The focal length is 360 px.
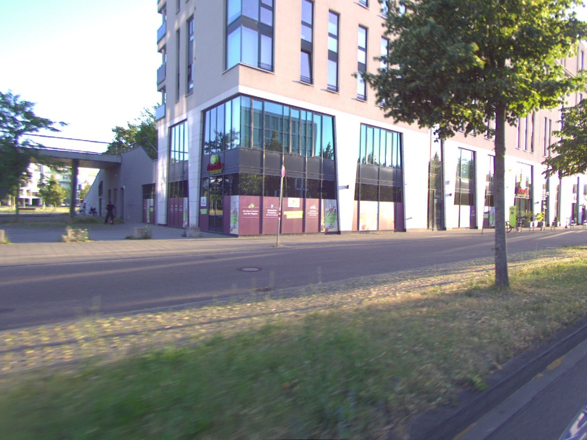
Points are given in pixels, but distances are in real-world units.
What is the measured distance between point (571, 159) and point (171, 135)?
23188 millimetres

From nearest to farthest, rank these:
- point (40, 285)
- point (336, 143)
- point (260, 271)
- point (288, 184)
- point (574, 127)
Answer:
point (40, 285) → point (260, 271) → point (574, 127) → point (288, 184) → point (336, 143)

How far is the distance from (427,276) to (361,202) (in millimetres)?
14370

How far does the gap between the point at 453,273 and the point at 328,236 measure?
10.4 metres

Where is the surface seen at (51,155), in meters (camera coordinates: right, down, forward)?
(-19.29, -4.95, 30.00)

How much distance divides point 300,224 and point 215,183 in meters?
5.09

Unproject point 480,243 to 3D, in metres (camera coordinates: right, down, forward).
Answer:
(9.54, 1.17, 18.13)

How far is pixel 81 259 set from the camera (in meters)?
10.5

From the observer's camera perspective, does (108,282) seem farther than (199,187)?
No

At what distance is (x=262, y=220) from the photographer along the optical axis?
18.7 metres

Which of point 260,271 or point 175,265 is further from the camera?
point 175,265

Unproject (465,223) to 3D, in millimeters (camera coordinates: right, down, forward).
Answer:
(15001, 263, 31107)

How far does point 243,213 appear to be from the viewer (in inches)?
710

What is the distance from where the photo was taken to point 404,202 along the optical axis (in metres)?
25.8

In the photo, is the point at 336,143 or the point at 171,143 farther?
the point at 171,143

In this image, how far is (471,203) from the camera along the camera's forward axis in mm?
31540

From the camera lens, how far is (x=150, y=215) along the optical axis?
29728mm

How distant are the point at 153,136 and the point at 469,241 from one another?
24.4 meters

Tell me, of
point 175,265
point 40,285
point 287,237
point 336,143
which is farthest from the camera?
point 336,143

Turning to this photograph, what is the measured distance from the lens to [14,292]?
699 centimetres

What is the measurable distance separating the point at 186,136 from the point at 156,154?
7.32 metres

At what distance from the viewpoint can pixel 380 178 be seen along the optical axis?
24119 millimetres

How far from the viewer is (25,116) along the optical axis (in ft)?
88.1
